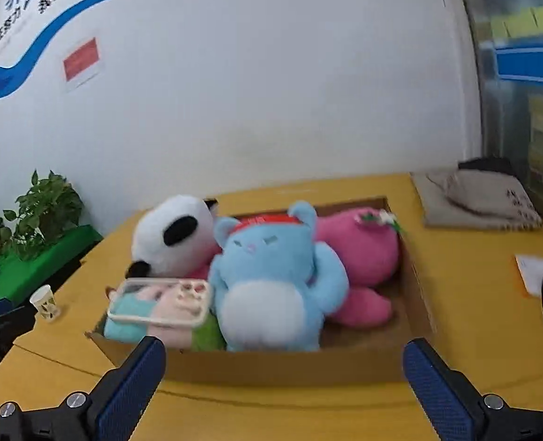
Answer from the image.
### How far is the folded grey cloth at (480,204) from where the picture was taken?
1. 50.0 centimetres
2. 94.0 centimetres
1

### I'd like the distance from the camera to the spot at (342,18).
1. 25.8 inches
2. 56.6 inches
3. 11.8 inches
1

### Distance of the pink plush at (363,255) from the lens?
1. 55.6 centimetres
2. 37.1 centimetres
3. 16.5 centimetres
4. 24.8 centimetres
2

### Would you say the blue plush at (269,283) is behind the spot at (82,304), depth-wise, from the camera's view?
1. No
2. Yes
1

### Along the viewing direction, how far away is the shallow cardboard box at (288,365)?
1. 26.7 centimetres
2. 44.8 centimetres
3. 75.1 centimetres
1

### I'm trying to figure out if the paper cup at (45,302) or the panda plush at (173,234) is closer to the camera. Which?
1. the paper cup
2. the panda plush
2

